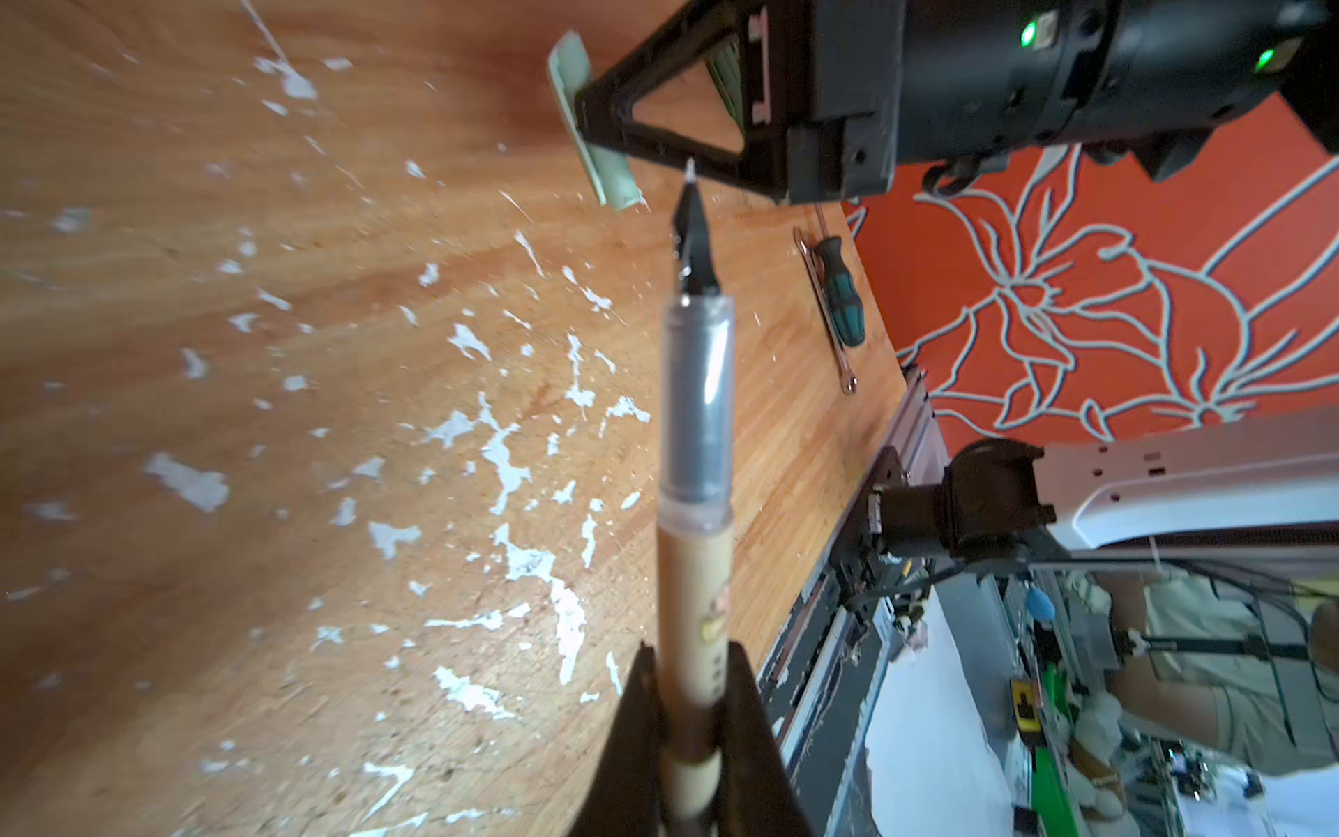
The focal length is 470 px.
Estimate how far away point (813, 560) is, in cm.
37.3
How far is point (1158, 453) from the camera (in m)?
0.307
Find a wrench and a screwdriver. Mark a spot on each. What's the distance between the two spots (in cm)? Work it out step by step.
Wrench: at (806, 254), depth ≈ 47.5 cm
Screwdriver: at (839, 286), depth ≈ 47.6 cm
Difference in the image plane ≈ 4.5 cm
Depth difference = 47.6 - 47.5 = 0.1 cm
Distance = √(difference in the image plane² + depth difference²) = √(4.5² + 0.1²) = 4.5 cm
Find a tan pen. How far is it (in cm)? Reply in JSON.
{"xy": [699, 338], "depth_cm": 5.9}
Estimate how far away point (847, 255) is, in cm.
56.8
